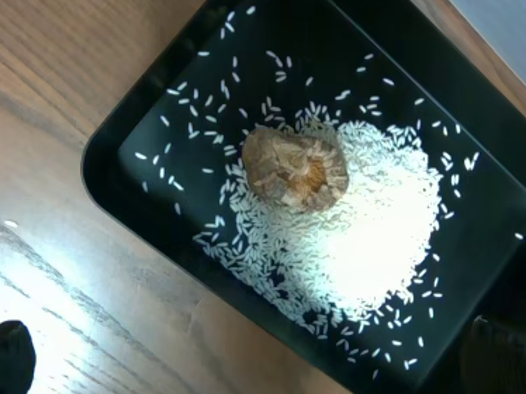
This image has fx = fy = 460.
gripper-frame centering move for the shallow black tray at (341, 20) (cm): right 5.6; up 3.8
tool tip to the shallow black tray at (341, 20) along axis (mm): 222
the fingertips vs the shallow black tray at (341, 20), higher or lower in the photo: lower
